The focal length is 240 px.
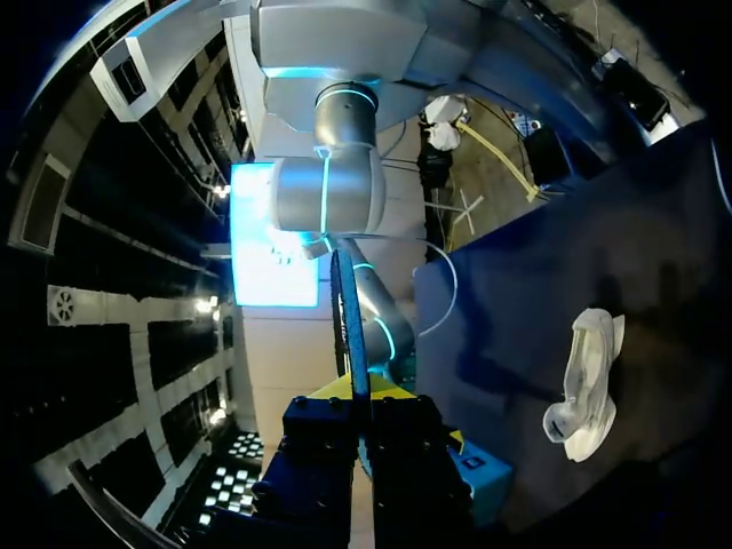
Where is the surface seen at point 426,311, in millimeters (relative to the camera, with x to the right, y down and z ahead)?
(264, 134, 1000)

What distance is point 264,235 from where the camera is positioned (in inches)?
61.45

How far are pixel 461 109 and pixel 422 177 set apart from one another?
0.860 metres

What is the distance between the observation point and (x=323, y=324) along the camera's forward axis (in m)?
2.287

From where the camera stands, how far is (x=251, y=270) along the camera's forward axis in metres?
1.614

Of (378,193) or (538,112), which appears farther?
(538,112)

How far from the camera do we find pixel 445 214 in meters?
2.203

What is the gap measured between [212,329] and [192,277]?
4.605 ft

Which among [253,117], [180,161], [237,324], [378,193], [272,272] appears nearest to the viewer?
[378,193]

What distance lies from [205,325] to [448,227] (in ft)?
17.352

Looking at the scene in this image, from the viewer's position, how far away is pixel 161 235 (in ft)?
10.529

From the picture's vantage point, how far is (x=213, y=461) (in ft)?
12.792

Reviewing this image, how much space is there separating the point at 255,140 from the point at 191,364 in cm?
460.1

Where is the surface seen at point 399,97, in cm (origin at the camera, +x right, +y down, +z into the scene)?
(7.5, -38.0, 39.5)

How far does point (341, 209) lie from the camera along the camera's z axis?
1.099ft

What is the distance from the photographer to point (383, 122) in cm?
48.0

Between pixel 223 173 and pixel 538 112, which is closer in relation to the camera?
pixel 538 112

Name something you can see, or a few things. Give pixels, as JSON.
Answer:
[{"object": "shoe", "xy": [586, 383]}, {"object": "thin dark strip", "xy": [349, 332]}]
